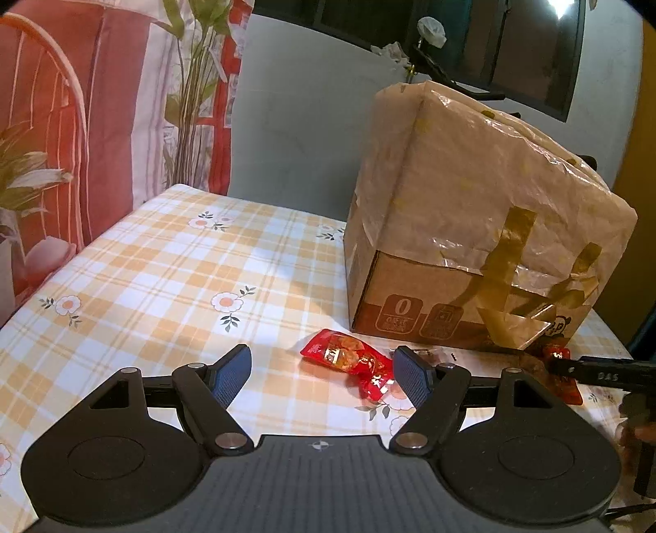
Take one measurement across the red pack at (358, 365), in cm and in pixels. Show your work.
Real span ≈ 7.5 cm
Opposite edges: (315, 335), (389, 386)
Span in pixels = sqrt((389 - 315)^2 + (386 - 335)^2) = 90 px
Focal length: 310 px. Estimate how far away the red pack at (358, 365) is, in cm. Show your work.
Depth = focal length * real span / span in pixels = 310 * 7.5 / 90 = 25.8 cm
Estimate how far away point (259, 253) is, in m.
0.369
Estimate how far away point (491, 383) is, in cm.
8.5
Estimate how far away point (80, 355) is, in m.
0.185
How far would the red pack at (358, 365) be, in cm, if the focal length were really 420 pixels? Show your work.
Depth = focal length * real span / span in pixels = 420 * 7.5 / 90 = 35.0 cm
